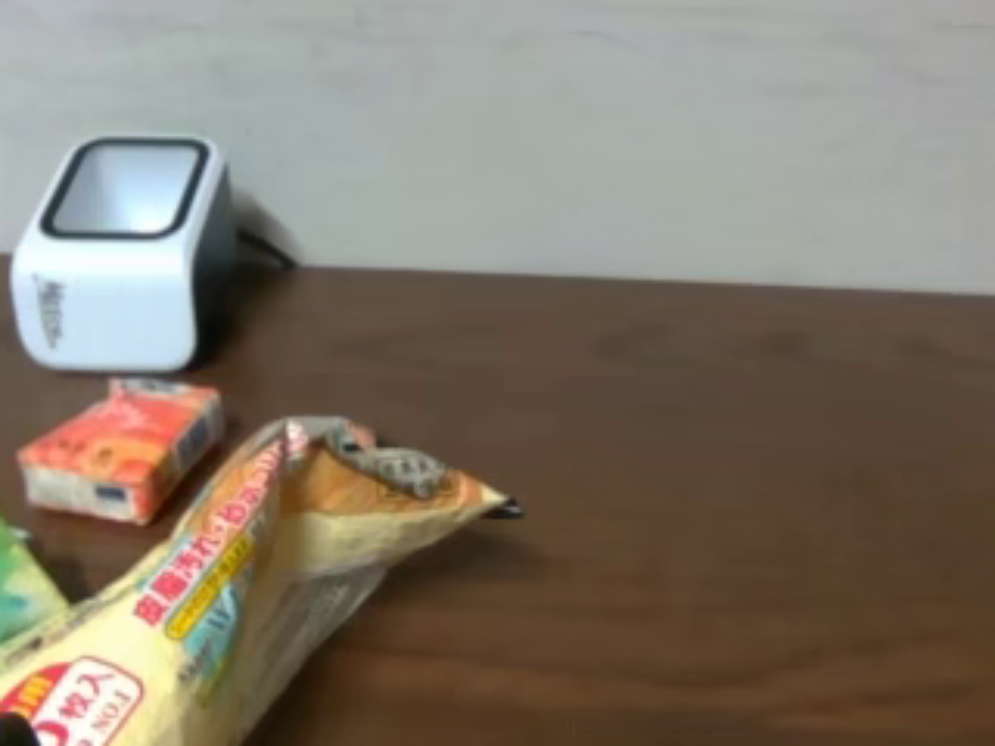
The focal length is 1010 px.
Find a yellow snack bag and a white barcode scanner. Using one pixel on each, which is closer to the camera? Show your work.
Yellow snack bag: at (141, 682), depth ≈ 23.4 cm
White barcode scanner: at (129, 240), depth ≈ 47.7 cm
Comparison: 23.4 < 47.7
Closer: yellow snack bag
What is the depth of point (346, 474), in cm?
30.6
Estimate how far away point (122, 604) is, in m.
0.248
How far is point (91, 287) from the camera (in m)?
0.472
